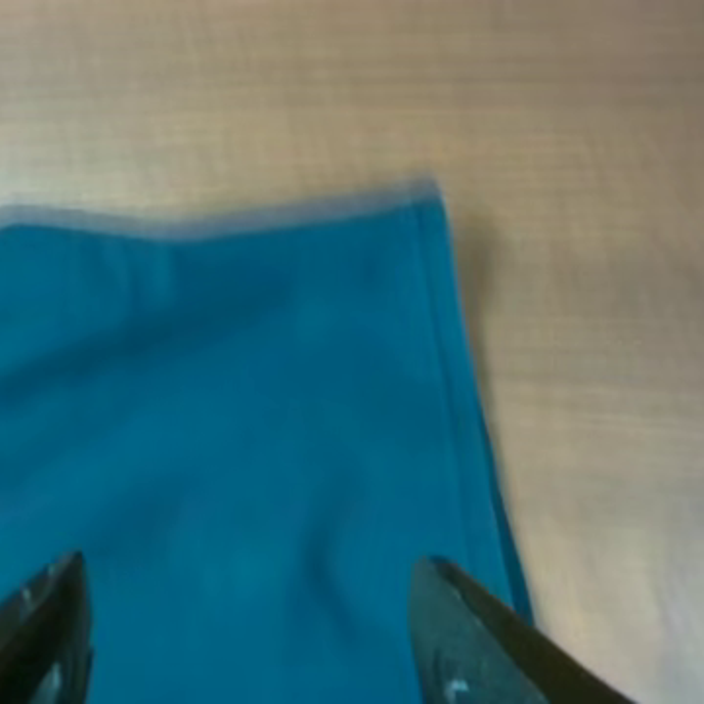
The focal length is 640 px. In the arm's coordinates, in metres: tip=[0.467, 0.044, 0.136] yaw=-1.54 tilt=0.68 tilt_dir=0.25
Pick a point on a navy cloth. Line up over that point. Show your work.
Navy cloth: pixel (180, 407)
Spot straight below the gripper: (334, 535)
Error right in the image: about -0.061 m
Error up in the image: about 0.049 m
Image right, in the arm's axes = (cos(yaw), sin(yaw)) = (cos(-1.54), sin(-1.54)) = (0.031, -1.000)
Image up, in the arm's axes = (-sin(yaw), cos(yaw)) = (1.000, 0.031)
Move = error right * image right + error up * image up = -0.061 * (0.031, -1.000) + 0.049 * (1.000, 0.031) = (0.047, 0.063) m
New position = tip + move = (0.467, 0.044) + (0.047, 0.063) = (0.514, 0.107) m
Distance to move = sqrt(0.047^2 + 0.063^2) = 0.079 m
Already lined up (within 0.02 m)? 0.079 >= 0.02, so no
